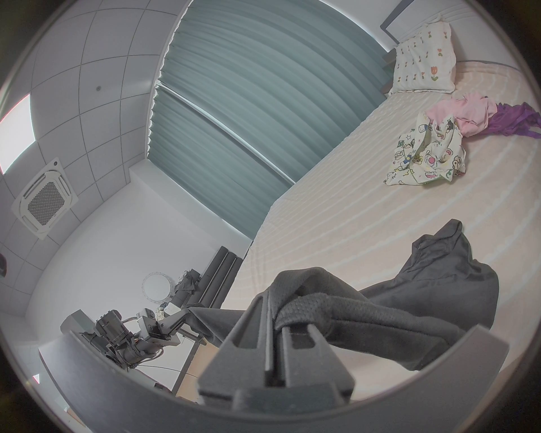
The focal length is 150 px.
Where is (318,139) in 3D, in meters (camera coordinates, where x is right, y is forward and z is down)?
(0.528, 1.433, -0.847)

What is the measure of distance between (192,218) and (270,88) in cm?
236.5

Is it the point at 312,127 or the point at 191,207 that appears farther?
the point at 191,207

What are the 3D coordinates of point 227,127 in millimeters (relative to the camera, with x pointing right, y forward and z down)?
(-531, 1617, -1127)

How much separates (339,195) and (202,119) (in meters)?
1.969

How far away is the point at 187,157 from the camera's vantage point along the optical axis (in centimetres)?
208.3

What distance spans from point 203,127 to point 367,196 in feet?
6.884

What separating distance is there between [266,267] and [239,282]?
1.096ft

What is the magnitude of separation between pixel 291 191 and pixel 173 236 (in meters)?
2.174

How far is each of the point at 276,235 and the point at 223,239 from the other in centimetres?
194.0

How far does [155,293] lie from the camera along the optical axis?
178.6 cm

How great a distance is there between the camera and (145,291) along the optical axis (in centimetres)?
170.9

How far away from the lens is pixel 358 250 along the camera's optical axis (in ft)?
1.187

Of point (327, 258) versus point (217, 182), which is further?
point (217, 182)

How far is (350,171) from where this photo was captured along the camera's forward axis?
670 millimetres

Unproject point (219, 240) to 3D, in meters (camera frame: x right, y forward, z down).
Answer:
(-0.937, 2.627, 0.430)

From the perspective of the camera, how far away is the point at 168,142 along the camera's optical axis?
78.33 inches

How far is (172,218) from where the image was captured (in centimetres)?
234.5

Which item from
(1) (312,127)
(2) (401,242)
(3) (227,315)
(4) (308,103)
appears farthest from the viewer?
(1) (312,127)

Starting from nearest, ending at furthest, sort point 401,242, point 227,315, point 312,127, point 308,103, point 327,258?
point 227,315 < point 401,242 < point 327,258 < point 308,103 < point 312,127

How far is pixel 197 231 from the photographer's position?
2.488 m

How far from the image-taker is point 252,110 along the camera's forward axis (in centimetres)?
140.8

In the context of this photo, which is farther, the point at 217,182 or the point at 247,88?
the point at 217,182
